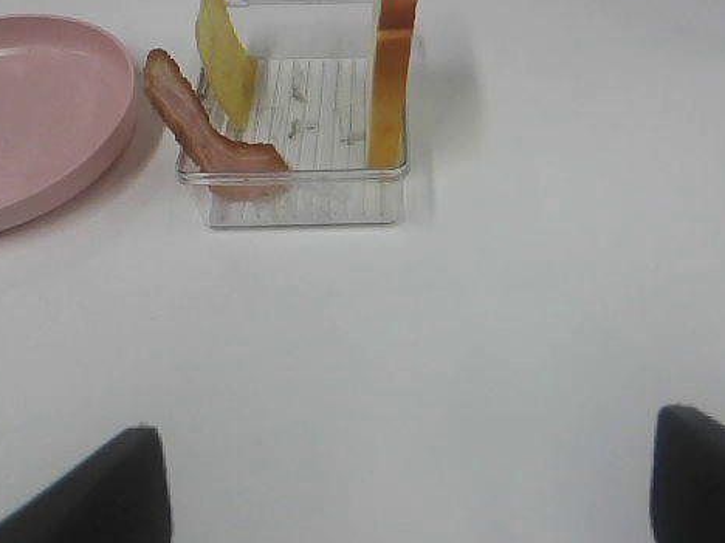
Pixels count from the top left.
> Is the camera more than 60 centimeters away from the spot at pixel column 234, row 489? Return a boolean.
false
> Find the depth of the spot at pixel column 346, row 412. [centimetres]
I'd say 39.2 centimeters.
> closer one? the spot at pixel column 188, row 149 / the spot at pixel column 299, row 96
The spot at pixel column 188, row 149.
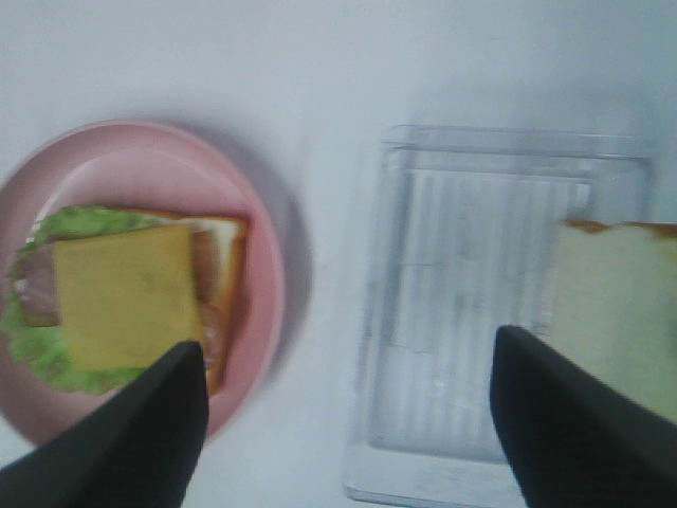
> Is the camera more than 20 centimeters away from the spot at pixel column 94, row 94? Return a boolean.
true
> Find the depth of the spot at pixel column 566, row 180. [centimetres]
I'd say 31.2 centimeters.
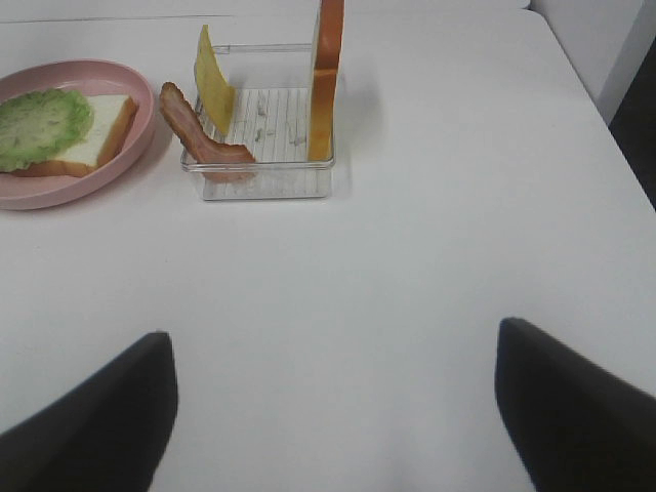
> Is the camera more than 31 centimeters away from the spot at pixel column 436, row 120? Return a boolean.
true
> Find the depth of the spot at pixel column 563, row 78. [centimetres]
I'd say 58.3 centimeters.
